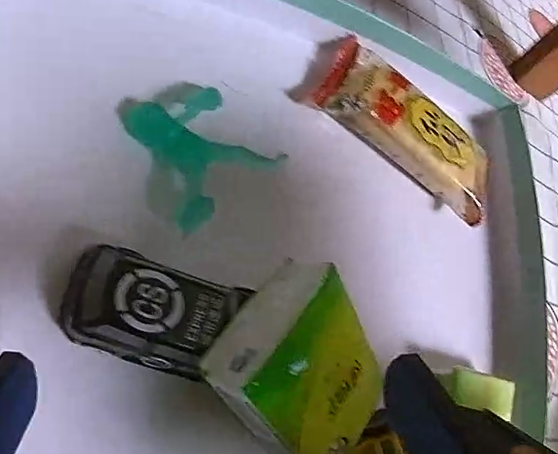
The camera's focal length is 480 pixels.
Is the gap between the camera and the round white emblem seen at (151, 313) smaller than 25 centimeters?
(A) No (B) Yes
(B) Yes
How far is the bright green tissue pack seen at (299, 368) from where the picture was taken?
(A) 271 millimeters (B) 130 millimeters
(B) 130 millimeters
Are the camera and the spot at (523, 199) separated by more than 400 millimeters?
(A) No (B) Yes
(A) No
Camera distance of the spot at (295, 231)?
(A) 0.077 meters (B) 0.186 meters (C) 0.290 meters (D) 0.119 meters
(B) 0.186 meters
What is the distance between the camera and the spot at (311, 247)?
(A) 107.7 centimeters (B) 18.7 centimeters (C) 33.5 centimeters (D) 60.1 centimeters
(B) 18.7 centimeters
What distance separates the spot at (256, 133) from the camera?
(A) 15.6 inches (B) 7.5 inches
(B) 7.5 inches
